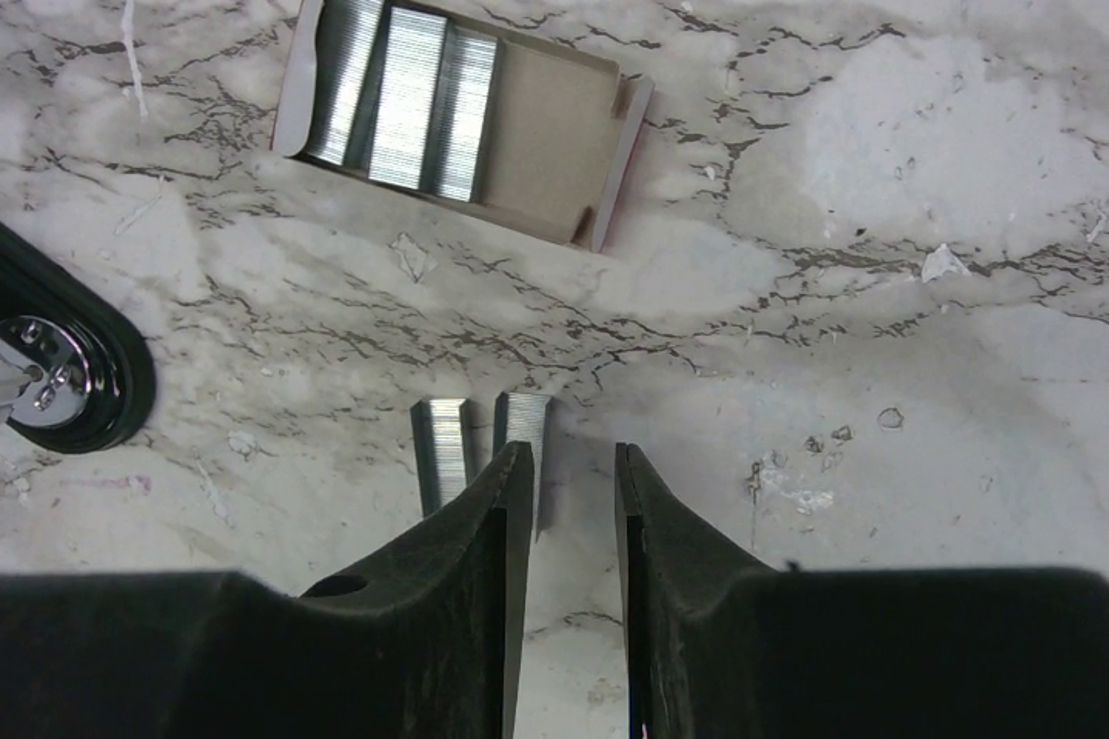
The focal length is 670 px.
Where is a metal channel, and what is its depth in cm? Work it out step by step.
Pixel: (416, 73)
Opposite edges: (379, 93), (431, 102)
Apparent span = sqrt((431 - 379)**2 + (102 - 93)**2) = 53 px
True span ~ 1.1 cm
Distance = focal length * true span / apparent span = 670 * 1.1 / 53 = 13.9 cm
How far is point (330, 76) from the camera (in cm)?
14.3
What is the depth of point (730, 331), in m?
0.16
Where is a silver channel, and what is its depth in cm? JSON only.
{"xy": [348, 68], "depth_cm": 14.2}
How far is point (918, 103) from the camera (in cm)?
14.5
